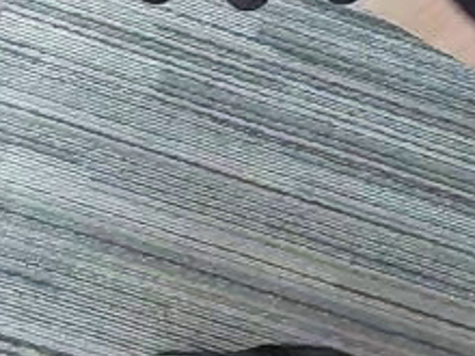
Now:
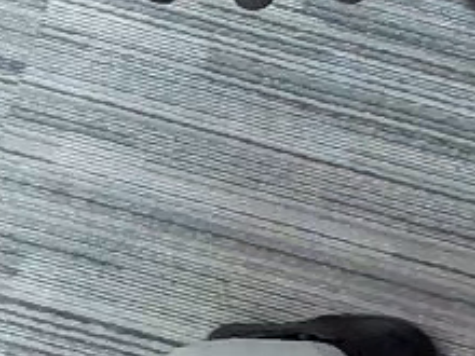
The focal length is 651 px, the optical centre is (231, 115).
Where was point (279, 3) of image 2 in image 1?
[235, 29]
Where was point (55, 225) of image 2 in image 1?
out of view
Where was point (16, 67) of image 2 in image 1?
out of view
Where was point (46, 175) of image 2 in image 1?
out of view
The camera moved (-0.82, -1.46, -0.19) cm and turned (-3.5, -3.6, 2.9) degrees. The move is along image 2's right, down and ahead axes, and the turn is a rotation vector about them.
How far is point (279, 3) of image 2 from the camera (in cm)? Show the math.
Same point in image 1: (235, 29)
Lens distortion: small
Corrected for the turn = (235, 29) rotated by (3.5, 3.6, -2.9) degrees = (271, -13)
Shift in y = -13 − 3 = -16 px
Pixels from centre = -13 − 115 = -128 px
Depth = (focal length × move down − pixels from centre × move ahead) / shift = (651 × (-1.46) − (-128) × (-0.19)) / (-16) = (-950.46 − 24.32) / (-16) = -974.78 / (-16) = 60.9 cm
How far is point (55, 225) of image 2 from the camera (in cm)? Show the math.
Same point in image 1: out of view, so can't triangulate
Depth by eye ≈ 55.6 cm
